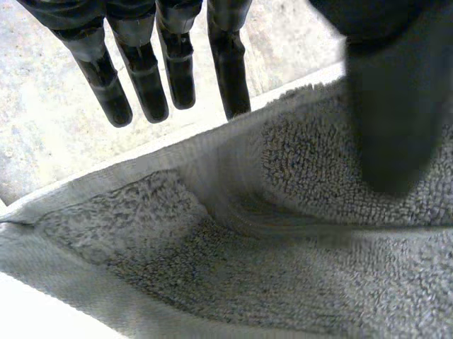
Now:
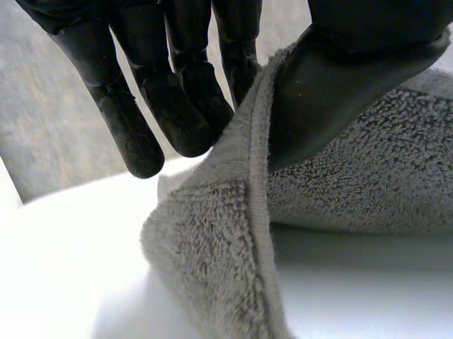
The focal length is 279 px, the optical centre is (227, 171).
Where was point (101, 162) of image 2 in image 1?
[79, 153]
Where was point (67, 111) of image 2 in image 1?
[31, 103]
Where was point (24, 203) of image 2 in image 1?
[7, 204]
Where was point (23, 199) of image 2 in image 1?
[5, 202]
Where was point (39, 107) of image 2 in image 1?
[0, 103]
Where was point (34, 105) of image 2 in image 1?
out of view
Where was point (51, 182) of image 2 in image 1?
[31, 180]
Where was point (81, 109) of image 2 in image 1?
[45, 99]
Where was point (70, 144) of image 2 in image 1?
[42, 138]
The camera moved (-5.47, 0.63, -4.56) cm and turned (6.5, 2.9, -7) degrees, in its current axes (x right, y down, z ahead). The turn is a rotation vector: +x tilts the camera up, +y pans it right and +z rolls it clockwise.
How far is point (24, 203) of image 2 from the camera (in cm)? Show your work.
Match in image 1: (7, 204)
Lens distortion: small
Corrected for the turn = (7, 204) rotated by (-6.5, -2.9, 7) degrees = (-25, 209)
Parallax in x = -25 - 24 = -49 px
Pixels from centre = -25 - 227 = -252 px
Depth = (focal length · move right - pixels from centre · move ahead) / parallax = (279 · (-5.47) - (-252) · (-4.56)) / (-49) = (-1526.13 - 1149.12) / (-49) = -2675.25 / (-49) = 54.6 cm
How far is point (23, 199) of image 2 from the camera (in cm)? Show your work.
Match in image 1: (5, 202)
Lens distortion: small
Corrected for the turn = (5, 202) rotated by (-6.5, -2.9, 7) degrees = (-27, 207)
Parallax in x = -27 - 23 = -50 px
Pixels from centre = -27 - 227 = -254 px
Depth = (focal length · move right - pixels from centre · move ahead) / parallax = (279 · (-5.47) - (-254) · (-4.56)) / (-50) = (-1526.13 - 1158.24) / (-50) = -2684.37 / (-50) = 53.7 cm
